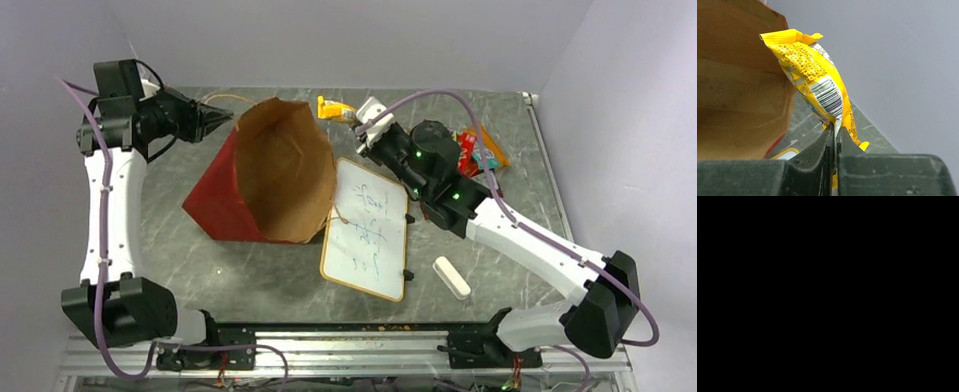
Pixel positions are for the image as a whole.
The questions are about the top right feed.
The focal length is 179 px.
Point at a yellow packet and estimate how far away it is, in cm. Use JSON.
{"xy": [816, 86], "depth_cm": 12.4}
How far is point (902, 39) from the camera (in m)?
0.491
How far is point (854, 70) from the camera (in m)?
0.622
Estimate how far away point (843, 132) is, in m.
0.123
